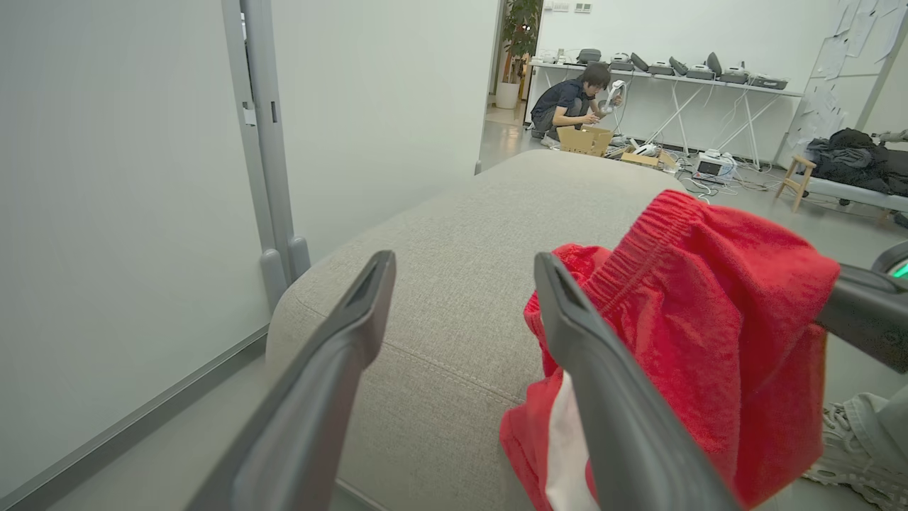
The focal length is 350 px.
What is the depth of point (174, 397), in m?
0.60
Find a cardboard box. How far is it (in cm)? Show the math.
Position in the image: (584, 140)
Edges: (559, 135), (609, 143)
Apparent span = sqrt((609 - 559)^2 + (143 - 135)^2) = 51 px
Actual span ≈ 33.6 cm
Depth = focal length * actual span / apparent span = 350 * 33.6 / 51 = 230.6 cm
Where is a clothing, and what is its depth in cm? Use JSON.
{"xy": [707, 289], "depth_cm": 12.6}
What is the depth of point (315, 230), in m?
0.75
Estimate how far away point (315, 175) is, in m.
0.70
